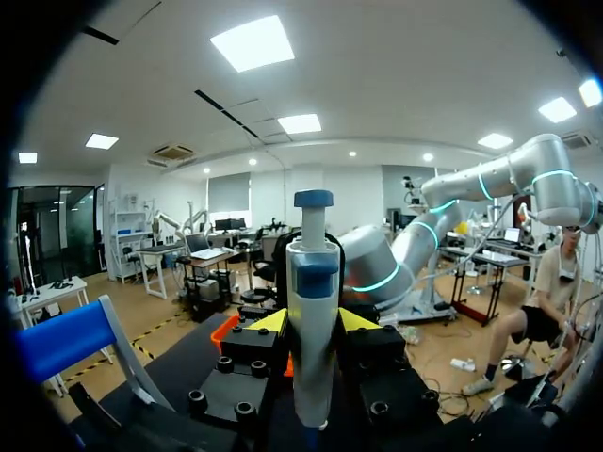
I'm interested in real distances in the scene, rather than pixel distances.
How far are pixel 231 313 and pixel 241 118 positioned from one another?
105.05 inches

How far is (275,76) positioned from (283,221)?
419.2cm

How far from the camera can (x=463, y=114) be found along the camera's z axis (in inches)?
71.40

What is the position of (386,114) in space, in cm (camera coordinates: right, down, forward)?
(109.9, -175.4, 236.7)

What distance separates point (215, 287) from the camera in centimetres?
242.3

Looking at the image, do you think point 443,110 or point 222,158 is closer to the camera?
point 443,110

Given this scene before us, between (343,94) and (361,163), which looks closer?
(343,94)

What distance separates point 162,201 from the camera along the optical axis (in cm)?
414.3

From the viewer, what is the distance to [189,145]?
303.7 centimetres

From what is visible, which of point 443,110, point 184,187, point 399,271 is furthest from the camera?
point 184,187

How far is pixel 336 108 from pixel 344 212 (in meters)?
3.117

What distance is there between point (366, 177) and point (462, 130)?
9.706 feet

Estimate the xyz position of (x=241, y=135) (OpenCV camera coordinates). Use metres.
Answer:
(-1.221, -1.770, 3.067)

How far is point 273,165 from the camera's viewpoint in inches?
198.46

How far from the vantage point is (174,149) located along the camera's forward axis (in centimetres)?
297.3

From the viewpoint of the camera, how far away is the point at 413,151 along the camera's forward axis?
357.5 centimetres

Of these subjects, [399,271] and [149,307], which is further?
[149,307]

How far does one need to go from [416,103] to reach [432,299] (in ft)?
8.172

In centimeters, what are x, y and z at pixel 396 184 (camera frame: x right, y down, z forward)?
(231.3, -139.0, 496.6)

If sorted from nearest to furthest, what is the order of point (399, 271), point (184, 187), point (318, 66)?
point (399, 271) < point (318, 66) < point (184, 187)

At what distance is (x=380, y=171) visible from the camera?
16.332 feet

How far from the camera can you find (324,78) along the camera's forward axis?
164.1cm

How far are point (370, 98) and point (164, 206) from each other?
205.06 inches
